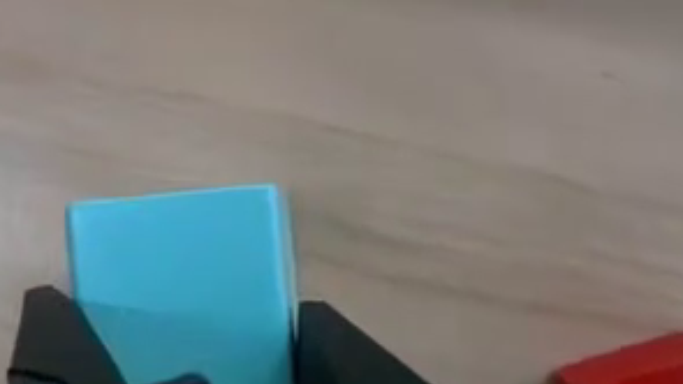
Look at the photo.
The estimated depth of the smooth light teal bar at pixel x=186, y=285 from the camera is 99 millimetres.
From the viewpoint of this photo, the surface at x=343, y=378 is 82 millimetres away.
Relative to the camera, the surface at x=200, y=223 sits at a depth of 100 millimetres.
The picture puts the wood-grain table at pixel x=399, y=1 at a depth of 130 millimetres.
